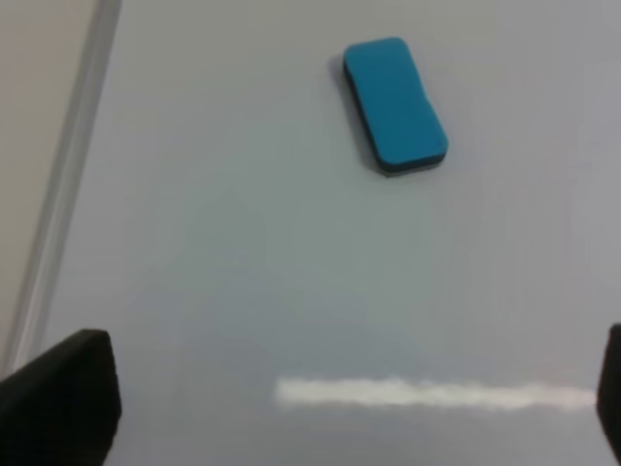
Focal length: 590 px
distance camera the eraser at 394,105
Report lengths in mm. around 425 mm
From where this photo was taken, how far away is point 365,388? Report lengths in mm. around 337 mm
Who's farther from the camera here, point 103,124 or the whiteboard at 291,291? point 103,124
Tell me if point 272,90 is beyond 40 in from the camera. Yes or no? no
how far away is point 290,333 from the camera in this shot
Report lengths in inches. around 13.9 in
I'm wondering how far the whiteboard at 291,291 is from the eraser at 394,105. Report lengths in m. around 0.158 m
